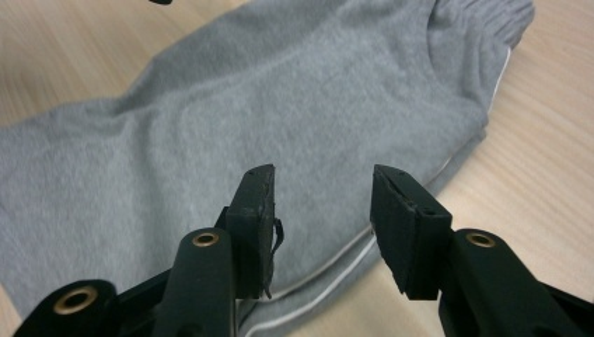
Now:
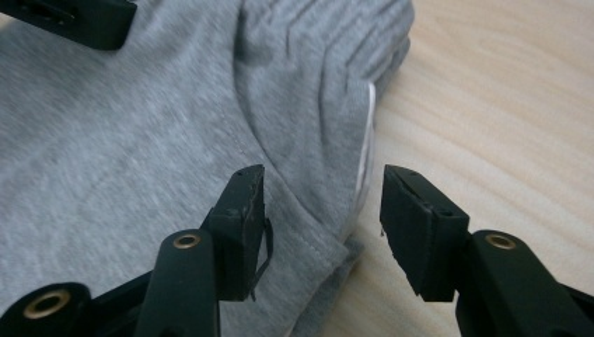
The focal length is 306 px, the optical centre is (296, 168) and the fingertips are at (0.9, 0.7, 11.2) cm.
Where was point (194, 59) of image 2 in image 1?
[404, 18]
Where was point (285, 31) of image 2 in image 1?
[461, 12]
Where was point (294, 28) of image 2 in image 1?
[466, 12]
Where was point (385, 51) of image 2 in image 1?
[518, 34]
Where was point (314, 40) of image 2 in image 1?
[477, 19]
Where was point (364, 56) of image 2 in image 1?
[503, 34]
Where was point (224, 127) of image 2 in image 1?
[416, 57]
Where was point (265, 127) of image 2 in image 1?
[439, 62]
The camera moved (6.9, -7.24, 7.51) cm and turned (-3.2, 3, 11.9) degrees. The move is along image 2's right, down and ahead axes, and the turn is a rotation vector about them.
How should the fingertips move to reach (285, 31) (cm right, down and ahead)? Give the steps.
Same point in image 1: (461, 12)
Lens distortion: small
Without the rotation = (461, 12) rotated by (3.2, -3, -11.9) degrees = (409, -36)
Shift in x = 409 - 285 = 124 px
Pixels from centre = 409 - 296 = 113 px
Depth = (focal length · move right - pixels from centre · move ahead) / shift = (306 · 6.9 - 113 · 7.51) / 124 = (2111.4 - 848.63) / 124 = 1262.77 / 124 = 10.2 cm
Right of the camera = (x - centre x) · depth / focal length = (285 - 296) · 10.2 / 306 = -0.4 cm
Down from the camera = (y - centre y) · depth / focal length = (31 - 168) · 10.2 / 306 = -4.6 cm
From the fingertips = (right, down, depth) - fingertips = (-0.4, -4.6, 10.2) - (0.9, 0.7, 11.2) = (-1.3, -5.3, -1.0) cm
Between the fingers? no
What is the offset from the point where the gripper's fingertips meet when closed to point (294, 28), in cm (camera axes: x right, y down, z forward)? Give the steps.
Same point in image 1: (466, 12)
Lens distortion: small
Without the rotation = (466, 12) rotated by (3.2, -3, -11.9) degrees = (414, -37)
Shift in x = 414 - 294 = 120 px
Pixels from centre = 414 - 296 = 118 px
Depth = (focal length · move right - pixels from centre · move ahead) / shift = (306 · 6.9 - 118 · 7.51) / 120 = (2111.4 - 886.18) / 120 = 1225.22 / 120 = 10.2 cm
Right of the camera = (x - centre x) · depth / focal length = (294 - 296) · 10.2 / 306 = -0.1 cm
Down from the camera = (y - centre y) · depth / focal length = (28 - 168) · 10.2 / 306 = -4.7 cm
From the fingertips = (right, down, depth) - fingertips = (-0.1, -4.7, 10.2) - (0.9, 0.7, 11.2) = (-1.0, -5.4, -1.0) cm
Between the fingers? no
